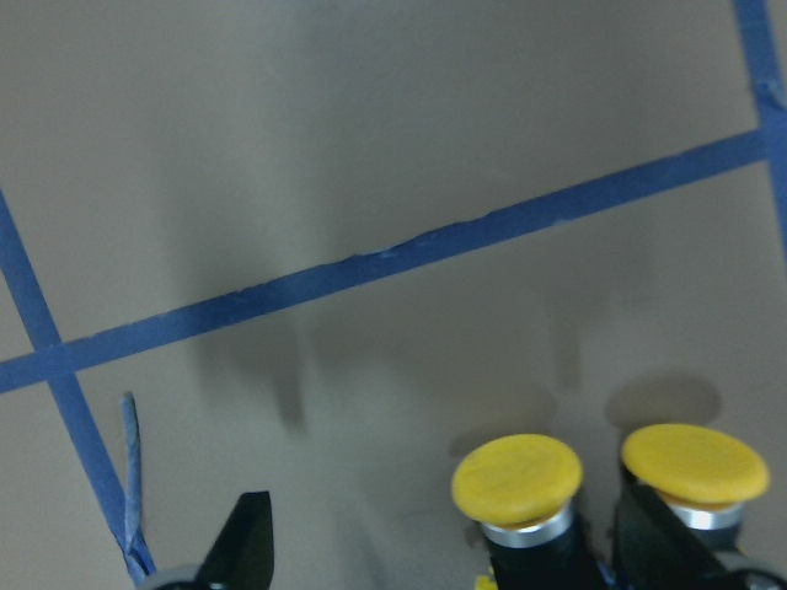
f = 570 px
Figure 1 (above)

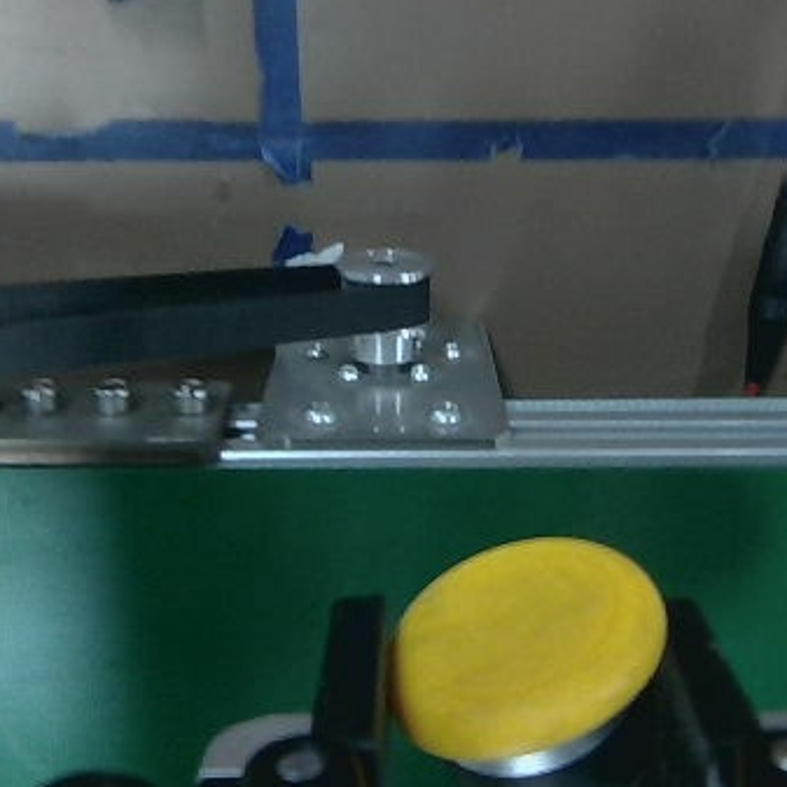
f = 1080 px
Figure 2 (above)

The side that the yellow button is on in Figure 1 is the right.
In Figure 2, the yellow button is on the right.
